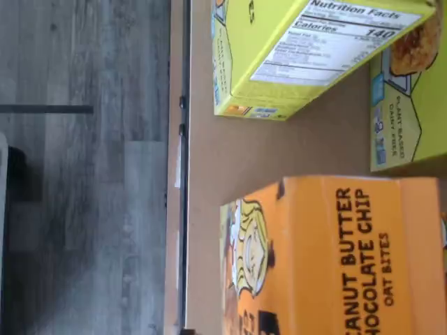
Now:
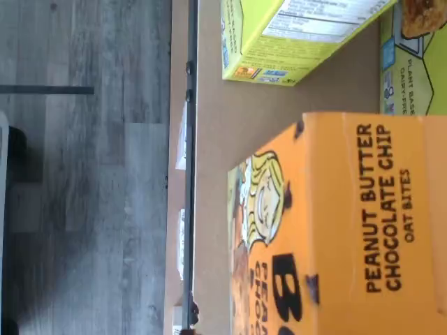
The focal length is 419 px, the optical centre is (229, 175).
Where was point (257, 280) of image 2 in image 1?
[245, 330]
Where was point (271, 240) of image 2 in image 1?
[257, 293]
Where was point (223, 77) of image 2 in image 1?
[215, 113]
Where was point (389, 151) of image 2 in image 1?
[368, 214]
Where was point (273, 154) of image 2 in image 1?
[259, 206]
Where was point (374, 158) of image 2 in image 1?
[353, 222]
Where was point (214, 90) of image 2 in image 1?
[206, 126]
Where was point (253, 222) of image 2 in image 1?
[242, 269]
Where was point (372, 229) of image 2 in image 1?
[352, 293]
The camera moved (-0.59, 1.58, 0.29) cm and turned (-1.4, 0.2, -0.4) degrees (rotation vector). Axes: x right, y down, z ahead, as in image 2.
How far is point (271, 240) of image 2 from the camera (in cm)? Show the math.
Same point in image 1: (257, 293)
Lens distortion: small
With the camera's turn undone = (257, 293) rotated by (1.4, -0.2, 0.4) degrees = (255, 282)
Disparity in y = 282 - 240 = 42 px
Pixels from centre = 282 - 175 = 107 px
Depth = (focal length * move down - pixels from centre * move ahead) / disparity = (419 * 1.58 - 107 * 0.29) / 42 = (662.02 - 31.03) / 42 = 630.99 / 42 = 15.0 cm
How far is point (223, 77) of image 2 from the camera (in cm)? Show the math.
Same point in image 1: (215, 113)
Lens distortion: small
With the camera's turn undone = (215, 113) rotated by (1.4, -0.2, 0.4) degrees = (214, 102)
Disparity in y = 102 - 77 = 25 px
Pixels from centre = 102 - 175 = -73 px
Depth = (focal length * move down - pixels from centre * move ahead) / disparity = (419 * 1.58 - (-73) * 0.29) / 25 = (662.02 - (-21.17)) / 25 = 683.19 / 25 = 27.3 cm
